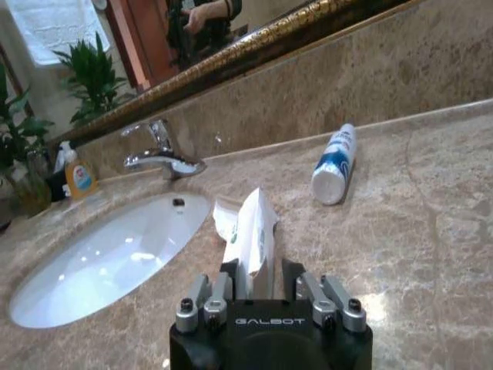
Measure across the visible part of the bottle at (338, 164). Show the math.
Actual size ≈ 3.6 cm
Endpoints: (321, 158), (350, 168)
Size in pixels = √((350 - 321)² + (168 - 158)²) = 31 px
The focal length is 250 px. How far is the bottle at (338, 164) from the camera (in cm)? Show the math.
Distance from the camera = focal length · actual size / size in pixels = 250 · 3.6 / 31 = 29.0 cm
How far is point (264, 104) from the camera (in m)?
0.54
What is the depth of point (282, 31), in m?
0.46
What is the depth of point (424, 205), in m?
0.24
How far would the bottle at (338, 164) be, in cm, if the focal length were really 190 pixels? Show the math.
Distance from the camera = focal length · actual size / size in pixels = 190 · 3.6 / 31 = 22.1 cm
